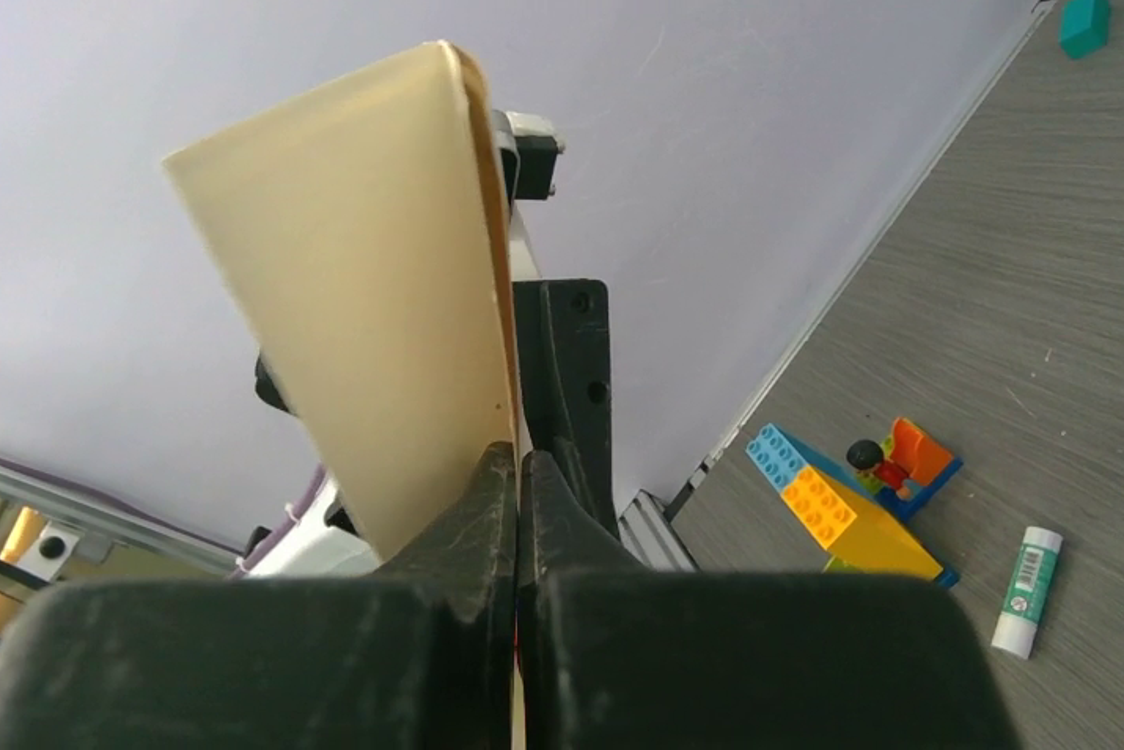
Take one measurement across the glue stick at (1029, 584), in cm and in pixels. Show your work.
Actual size ≈ 8.1 cm
Edges: (1009, 652), (1046, 530)
Size in pixels = sqrt((1046 - 1009)^2 + (652 - 530)^2) = 127 px
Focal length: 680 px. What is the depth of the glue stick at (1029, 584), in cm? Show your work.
Depth = focal length * actual size / size in pixels = 680 * 8.1 / 127 = 43.4 cm
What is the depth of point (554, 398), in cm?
21.9
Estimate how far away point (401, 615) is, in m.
0.035
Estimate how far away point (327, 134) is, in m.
0.111
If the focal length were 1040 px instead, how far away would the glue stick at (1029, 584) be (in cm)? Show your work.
Depth = focal length * actual size / size in pixels = 1040 * 8.1 / 127 = 66.3 cm
